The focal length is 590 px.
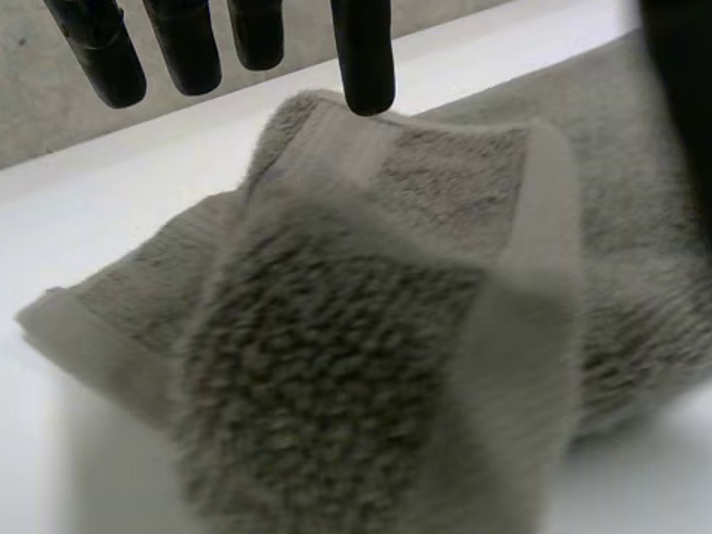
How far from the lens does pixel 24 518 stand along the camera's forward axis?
221mm

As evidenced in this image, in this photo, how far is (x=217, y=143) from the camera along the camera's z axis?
49.1 centimetres

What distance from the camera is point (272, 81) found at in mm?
635

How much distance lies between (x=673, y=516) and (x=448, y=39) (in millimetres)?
554

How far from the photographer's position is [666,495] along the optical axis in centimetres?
19.3

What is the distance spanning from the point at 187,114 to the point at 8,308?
0.312m

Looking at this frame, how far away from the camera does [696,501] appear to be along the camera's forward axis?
19.0 centimetres

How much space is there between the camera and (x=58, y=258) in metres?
0.370

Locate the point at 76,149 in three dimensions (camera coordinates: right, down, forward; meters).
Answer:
(-0.265, -0.111, 0.558)

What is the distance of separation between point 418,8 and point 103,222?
1.605 ft

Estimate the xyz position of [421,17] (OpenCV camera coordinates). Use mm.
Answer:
(81, -309, 714)

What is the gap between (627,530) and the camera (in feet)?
0.608

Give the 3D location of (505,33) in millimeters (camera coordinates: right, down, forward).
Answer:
(155, -243, 597)

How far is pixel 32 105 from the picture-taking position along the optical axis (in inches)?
21.55

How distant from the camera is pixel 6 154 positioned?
55.0cm
